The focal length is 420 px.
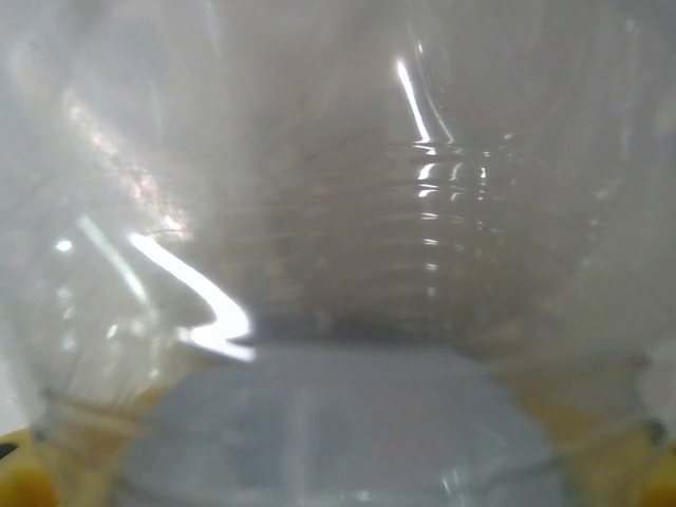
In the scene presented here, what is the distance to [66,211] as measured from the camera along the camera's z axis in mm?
203

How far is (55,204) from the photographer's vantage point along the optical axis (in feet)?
0.666

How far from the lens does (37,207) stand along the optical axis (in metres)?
0.203

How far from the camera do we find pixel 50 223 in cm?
20.3

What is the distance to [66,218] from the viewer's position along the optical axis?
20.3 centimetres

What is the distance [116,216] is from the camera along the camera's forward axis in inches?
8.02

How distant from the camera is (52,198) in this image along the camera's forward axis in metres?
0.203

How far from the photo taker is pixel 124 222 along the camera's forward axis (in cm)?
20.3
